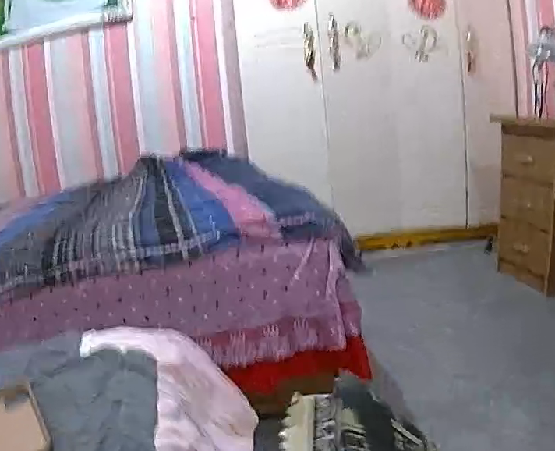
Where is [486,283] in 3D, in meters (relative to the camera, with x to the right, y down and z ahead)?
(0.909, 0.224, 1.948)

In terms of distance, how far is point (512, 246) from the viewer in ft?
6.478

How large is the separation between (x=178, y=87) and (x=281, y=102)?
80.7 cm

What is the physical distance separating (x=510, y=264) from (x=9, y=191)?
2.820 meters

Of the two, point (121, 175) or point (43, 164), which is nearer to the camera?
point (121, 175)

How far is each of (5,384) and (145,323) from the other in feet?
1.735

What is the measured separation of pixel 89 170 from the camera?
276.0cm

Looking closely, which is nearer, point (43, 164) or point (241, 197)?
point (241, 197)

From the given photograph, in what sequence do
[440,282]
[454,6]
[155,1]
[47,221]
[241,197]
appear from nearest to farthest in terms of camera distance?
[241,197], [47,221], [440,282], [454,6], [155,1]

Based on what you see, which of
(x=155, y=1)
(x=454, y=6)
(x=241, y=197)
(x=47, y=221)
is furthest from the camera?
(x=155, y=1)

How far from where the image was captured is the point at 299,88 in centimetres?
230.4

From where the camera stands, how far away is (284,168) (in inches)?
93.11

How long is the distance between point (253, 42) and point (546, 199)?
1.489 metres

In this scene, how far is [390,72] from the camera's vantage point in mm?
2368

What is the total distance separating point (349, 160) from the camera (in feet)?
7.920

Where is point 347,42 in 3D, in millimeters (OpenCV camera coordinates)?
(332, -941, 2302)

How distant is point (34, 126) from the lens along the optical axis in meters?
2.642

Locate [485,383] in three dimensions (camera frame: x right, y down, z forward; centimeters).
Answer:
(57.6, 41.7, 118.7)

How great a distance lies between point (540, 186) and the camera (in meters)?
1.739

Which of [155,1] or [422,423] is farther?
[155,1]

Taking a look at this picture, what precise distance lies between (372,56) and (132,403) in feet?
7.505

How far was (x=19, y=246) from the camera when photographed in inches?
43.16

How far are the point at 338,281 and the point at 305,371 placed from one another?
228 millimetres
